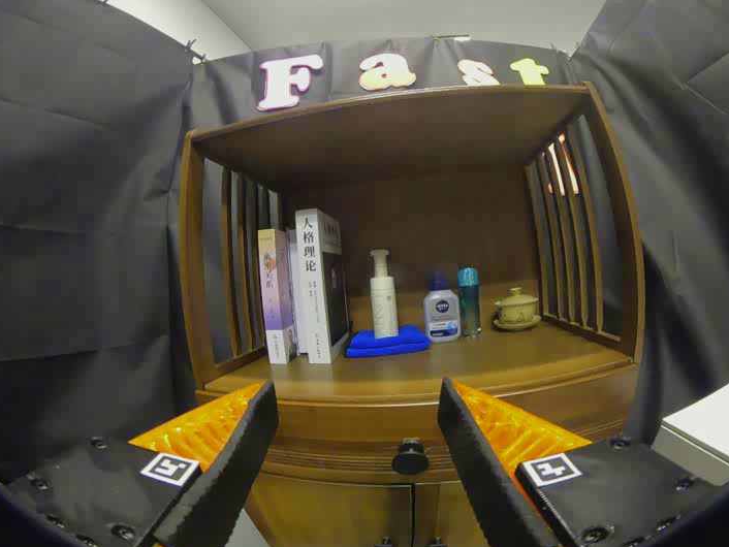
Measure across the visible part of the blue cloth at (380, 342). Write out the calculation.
Actual size: about 12.2 cm
Opposite edges: (349, 346), (427, 337)
Size in the image = sqrt((427 - 349)^2 + (346 - 337)^2) = 79 px
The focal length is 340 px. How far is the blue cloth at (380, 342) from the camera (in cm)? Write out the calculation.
Distance from the camera = focal length * actual size / size in the image = 340 * 12.2 / 79 = 52.5 cm
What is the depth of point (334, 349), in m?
0.493
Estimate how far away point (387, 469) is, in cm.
30.1
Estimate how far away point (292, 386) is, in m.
0.373
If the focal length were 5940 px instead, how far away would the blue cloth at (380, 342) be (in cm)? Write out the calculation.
Distance from the camera = focal length * actual size / size in the image = 5940 * 12.2 / 79 = 917.3 cm
